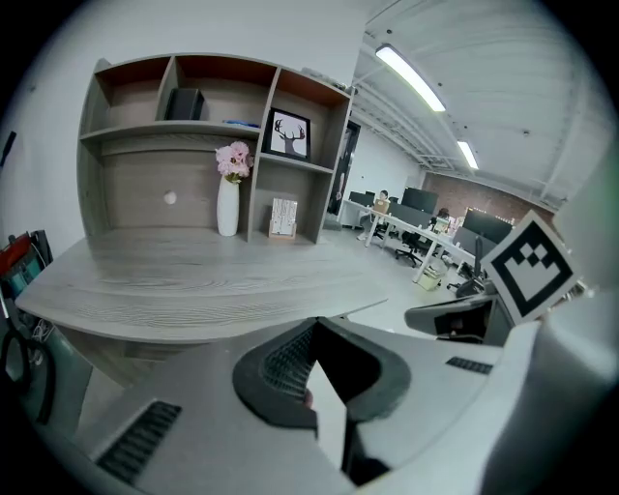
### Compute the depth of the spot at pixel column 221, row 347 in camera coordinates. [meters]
0.062

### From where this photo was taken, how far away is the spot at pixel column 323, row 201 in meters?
0.522

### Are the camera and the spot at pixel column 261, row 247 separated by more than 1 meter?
No.

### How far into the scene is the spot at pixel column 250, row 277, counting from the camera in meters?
0.306

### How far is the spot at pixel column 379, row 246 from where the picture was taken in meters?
3.150

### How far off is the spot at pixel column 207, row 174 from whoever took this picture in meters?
0.413

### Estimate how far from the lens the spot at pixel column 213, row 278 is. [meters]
0.270

